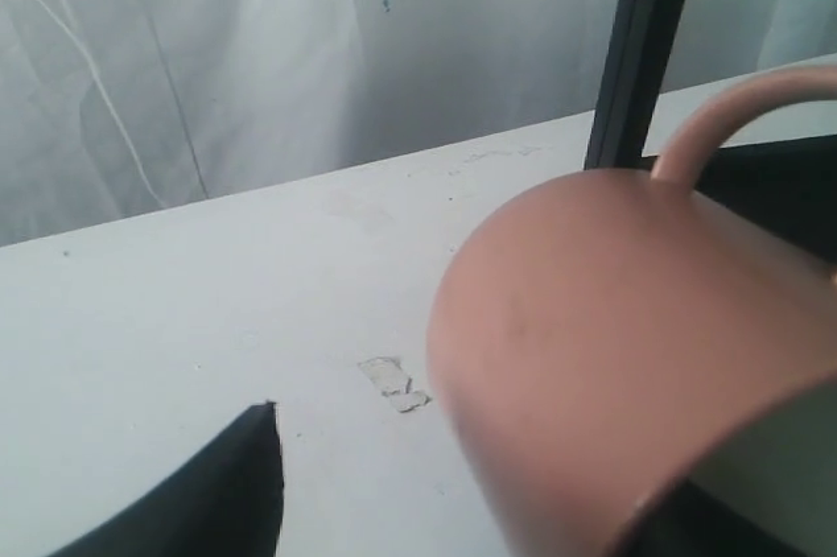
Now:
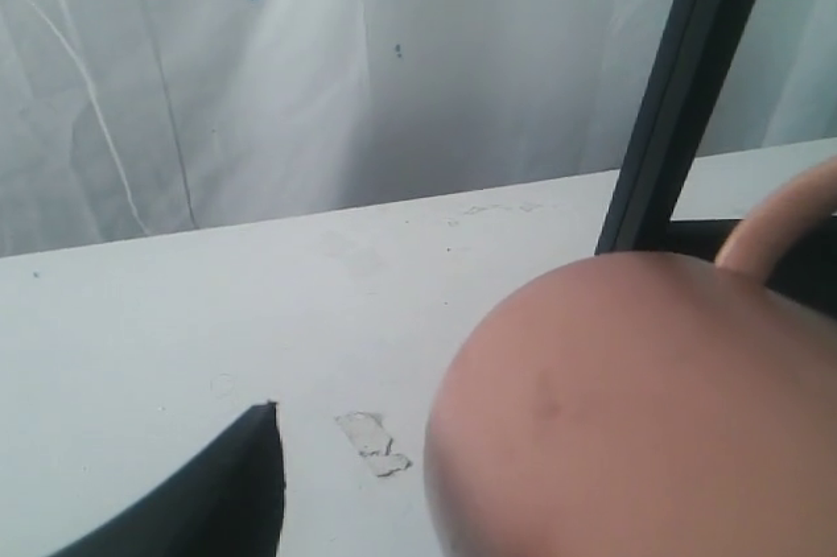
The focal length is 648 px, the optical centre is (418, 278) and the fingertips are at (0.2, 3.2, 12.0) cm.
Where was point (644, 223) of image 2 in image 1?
[620, 148]
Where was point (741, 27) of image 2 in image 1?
out of view
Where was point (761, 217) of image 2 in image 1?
[685, 132]
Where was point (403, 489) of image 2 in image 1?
[424, 421]
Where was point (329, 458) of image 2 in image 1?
[354, 400]
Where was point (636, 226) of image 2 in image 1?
[614, 152]
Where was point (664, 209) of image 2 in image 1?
[637, 137]
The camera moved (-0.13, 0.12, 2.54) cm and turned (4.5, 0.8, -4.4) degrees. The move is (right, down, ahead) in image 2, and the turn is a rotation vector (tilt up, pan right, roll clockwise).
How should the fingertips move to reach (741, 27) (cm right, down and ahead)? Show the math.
Same point in image 1: out of view, so can't triangulate
Estimated depth ≈ 17.1 cm
Right of the camera = (x − centre x) × depth / focal length = (741 − 418) × 17.1 / 648 = 8.5 cm
Down from the camera = (y − centre y) × depth / focal length = (27 − 278) × 17.1 / 648 = -6.6 cm
From the fingertips = (right, down, depth) − fingertips = (8.5, -6.6, 17.1) − (0.2, 3.2, 12.0) = (8.3, -9.8, 5.1) cm
Is that point where the fingertips would close? no
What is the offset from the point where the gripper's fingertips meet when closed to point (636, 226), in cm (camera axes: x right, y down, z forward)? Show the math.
Same point in image 1: (614, 152)
Lens distortion: small
Without the rotation = (614, 152) rotated by (-4.5, -0.8, 4.4) degrees = (609, 219)
Parallax in x = 609 − 636 = -27 px
Pixels from centre = 609 − 418 = 191 px
Depth = (focal length × move right − pixels from centre × move ahead) / parallax = (648 × (-0.13) − 191 × 2.54) / (-27) = (-84.24 − 485.14) / (-27) = -569.38 / (-27) = 21.1 cm
Right of the camera = (x − centre x) × depth / focal length = (636 − 418) × 21.1 / 648 = 7.1 cm
Down from the camera = (y − centre y) × depth / focal length = (226 − 278) × 21.1 / 648 = -1.7 cm
From the fingertips = (right, down, depth) − fingertips = (7.1, -1.7, 21.1) − (0.2, 3.2, 12.0) = (6.9, -4.9, 9.1) cm
Is that point where the fingertips would close? no
